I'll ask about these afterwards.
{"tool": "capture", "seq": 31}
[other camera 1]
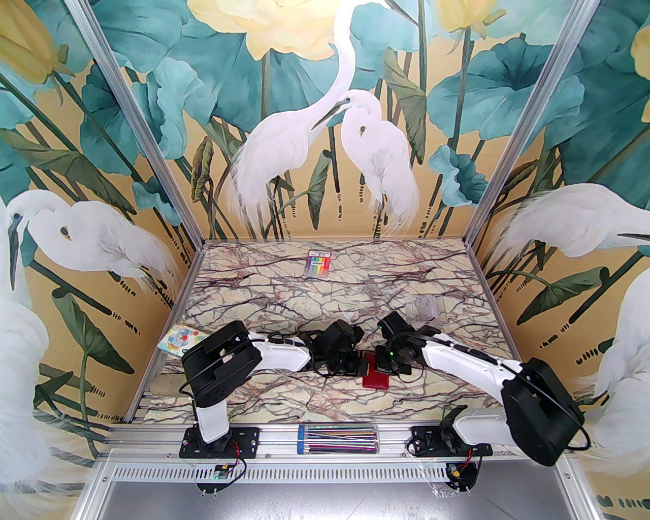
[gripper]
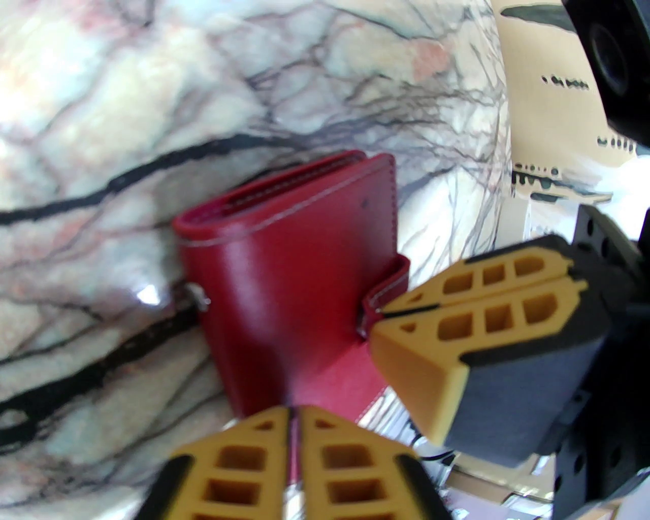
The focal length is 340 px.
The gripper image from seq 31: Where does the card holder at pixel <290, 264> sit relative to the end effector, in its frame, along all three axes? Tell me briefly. Travel 0.4 cm to the right, 4.5 cm up and 0.6 cm forward.
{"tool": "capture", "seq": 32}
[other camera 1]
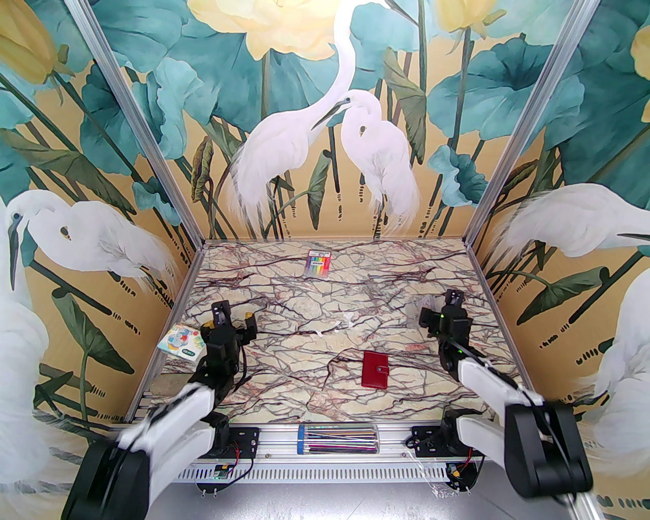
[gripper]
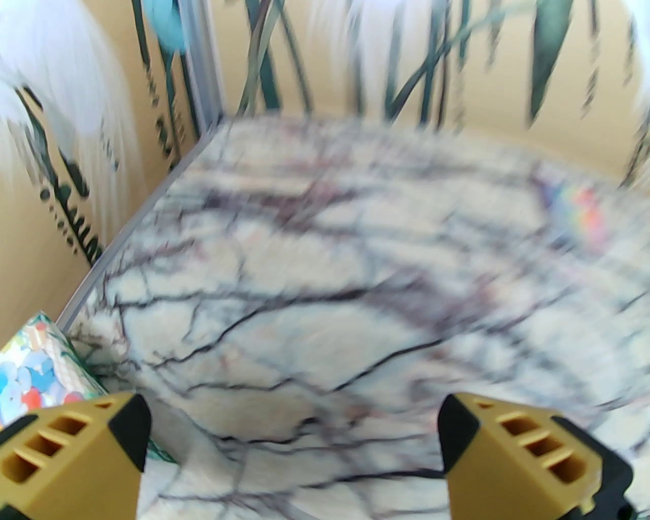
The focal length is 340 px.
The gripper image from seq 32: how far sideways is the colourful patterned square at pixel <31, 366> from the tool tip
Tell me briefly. It comes to 15.5 cm to the left.
